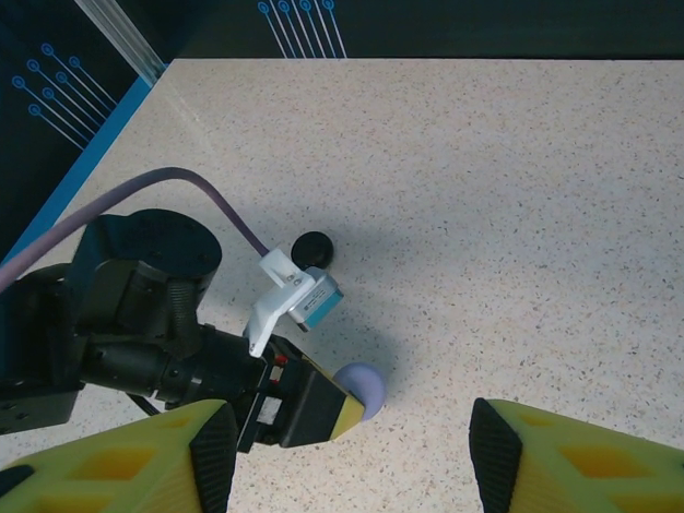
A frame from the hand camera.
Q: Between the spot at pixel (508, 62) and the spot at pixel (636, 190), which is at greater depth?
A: the spot at pixel (508, 62)
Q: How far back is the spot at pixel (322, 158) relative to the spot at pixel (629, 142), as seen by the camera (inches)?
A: 5.0 in
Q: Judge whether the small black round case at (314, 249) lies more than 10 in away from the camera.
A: yes
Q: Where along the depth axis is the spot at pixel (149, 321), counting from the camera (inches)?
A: 9.2 in
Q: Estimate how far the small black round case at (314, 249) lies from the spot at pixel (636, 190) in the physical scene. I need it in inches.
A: 13.0 in
